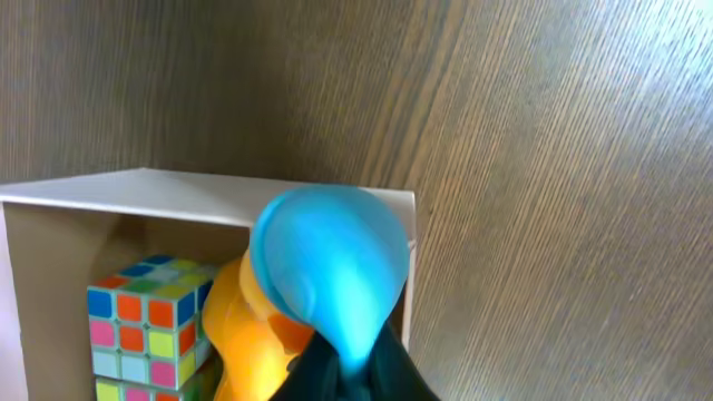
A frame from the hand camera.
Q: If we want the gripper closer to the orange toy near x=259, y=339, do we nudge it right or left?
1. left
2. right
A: 1
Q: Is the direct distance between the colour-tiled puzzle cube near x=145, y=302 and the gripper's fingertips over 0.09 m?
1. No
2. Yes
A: 2
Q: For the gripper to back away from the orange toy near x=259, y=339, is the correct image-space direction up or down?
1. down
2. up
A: 2
